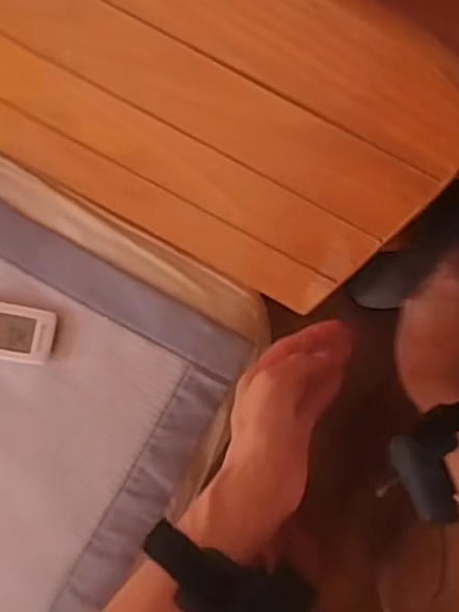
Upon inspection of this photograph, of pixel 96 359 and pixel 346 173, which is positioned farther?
pixel 96 359

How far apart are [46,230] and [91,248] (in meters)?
0.046

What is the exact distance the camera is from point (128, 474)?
721 mm

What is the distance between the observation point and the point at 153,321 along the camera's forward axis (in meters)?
0.721

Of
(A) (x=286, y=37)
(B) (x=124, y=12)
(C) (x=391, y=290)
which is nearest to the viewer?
(A) (x=286, y=37)

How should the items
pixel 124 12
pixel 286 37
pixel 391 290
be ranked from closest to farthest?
pixel 286 37
pixel 124 12
pixel 391 290

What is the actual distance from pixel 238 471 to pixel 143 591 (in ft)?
0.284

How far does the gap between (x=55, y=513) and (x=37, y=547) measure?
3.4cm

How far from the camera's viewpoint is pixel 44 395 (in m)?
0.723

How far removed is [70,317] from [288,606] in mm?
357

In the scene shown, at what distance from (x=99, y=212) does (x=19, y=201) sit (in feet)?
0.273

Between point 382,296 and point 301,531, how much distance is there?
0.696 metres

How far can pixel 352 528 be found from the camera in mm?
1225

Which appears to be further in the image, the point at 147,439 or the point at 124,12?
the point at 147,439

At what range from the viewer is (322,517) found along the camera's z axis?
1.271m

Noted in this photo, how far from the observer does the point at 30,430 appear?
0.725m

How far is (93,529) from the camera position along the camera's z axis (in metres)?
0.732

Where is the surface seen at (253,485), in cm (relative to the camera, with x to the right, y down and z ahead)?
(1.5, 11.0, 45.6)

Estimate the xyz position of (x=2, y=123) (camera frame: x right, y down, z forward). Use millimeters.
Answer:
(-208, -169, 671)

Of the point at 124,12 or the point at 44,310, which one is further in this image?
the point at 44,310

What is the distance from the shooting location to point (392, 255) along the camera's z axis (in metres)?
0.684

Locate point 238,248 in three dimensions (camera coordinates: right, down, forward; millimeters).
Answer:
(9, -58, 710)

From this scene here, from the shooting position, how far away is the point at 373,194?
0.450m
